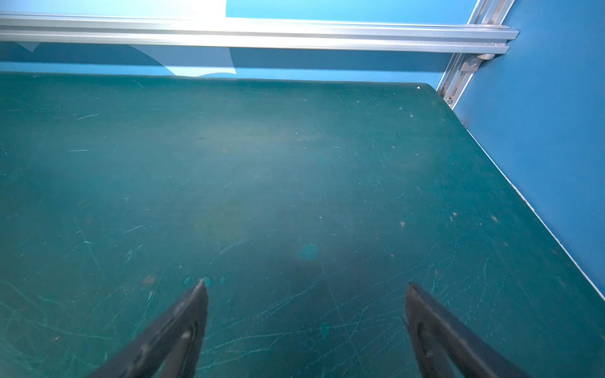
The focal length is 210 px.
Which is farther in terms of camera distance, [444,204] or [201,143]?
[201,143]

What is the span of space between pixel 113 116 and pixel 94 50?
0.577 ft

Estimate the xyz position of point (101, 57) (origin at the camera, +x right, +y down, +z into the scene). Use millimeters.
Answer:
(-371, -219, 394)

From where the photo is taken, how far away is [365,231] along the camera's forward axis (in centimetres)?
21.1

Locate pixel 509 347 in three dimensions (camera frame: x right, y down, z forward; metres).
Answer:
(0.152, 0.111, 0.154)

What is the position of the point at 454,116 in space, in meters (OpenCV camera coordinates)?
(0.259, -0.106, 0.358)

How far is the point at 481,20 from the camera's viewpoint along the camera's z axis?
351mm

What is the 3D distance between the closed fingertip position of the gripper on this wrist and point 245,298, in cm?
9.2

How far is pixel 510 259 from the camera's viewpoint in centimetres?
19.8

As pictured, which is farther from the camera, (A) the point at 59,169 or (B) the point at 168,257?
(A) the point at 59,169

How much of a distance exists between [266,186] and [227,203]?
45 mm

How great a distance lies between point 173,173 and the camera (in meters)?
0.250

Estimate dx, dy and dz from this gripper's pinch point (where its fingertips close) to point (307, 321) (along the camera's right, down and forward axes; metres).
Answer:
(0.005, 0.046, 0.065)

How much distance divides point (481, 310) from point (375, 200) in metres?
0.120

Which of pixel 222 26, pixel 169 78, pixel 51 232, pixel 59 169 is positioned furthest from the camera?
pixel 169 78

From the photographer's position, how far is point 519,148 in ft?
1.030

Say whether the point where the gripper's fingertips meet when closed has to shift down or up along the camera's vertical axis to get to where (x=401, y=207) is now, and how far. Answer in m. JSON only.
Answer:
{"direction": "up", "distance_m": 0.027}

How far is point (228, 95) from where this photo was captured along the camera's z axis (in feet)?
1.219

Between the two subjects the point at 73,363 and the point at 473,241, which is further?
the point at 473,241

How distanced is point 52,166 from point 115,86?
0.196 metres

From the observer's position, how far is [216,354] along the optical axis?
14.5 cm

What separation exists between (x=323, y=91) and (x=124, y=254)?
0.361m

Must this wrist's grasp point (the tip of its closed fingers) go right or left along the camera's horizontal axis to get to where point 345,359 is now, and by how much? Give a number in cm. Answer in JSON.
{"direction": "right", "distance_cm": 3.0}

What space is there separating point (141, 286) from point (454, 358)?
20.6 cm

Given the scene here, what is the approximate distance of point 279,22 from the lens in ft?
1.080

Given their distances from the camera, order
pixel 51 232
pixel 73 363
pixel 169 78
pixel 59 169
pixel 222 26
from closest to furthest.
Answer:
pixel 73 363
pixel 51 232
pixel 59 169
pixel 222 26
pixel 169 78

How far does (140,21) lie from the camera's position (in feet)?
1.055
